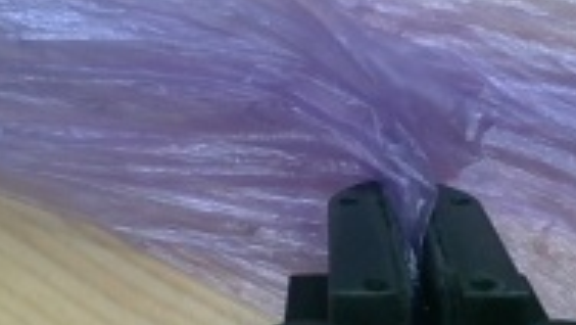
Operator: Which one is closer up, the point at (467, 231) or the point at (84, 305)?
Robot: That's the point at (467, 231).
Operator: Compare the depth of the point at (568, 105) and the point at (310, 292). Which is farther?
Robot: That would be the point at (568, 105).
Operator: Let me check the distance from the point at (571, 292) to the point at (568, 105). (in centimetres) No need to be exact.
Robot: Somewhere around 4 cm.
